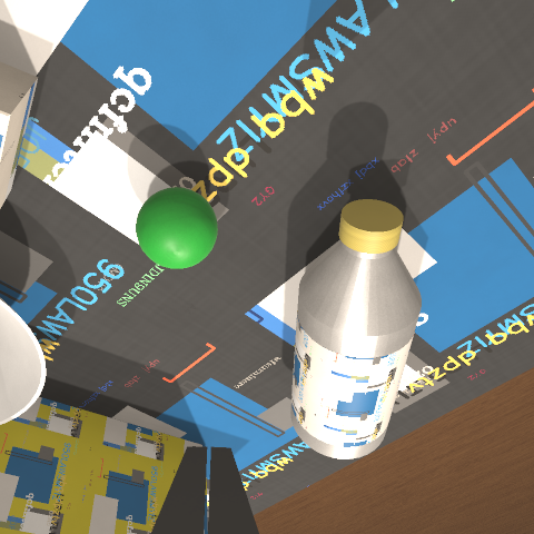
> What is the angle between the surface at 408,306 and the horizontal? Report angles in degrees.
52 degrees
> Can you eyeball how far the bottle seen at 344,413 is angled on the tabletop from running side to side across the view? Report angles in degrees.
89 degrees
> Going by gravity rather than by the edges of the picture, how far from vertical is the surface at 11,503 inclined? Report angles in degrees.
0 degrees
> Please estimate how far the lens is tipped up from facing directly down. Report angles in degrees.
40 degrees
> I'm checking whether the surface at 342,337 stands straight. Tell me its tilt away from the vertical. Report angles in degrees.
62 degrees
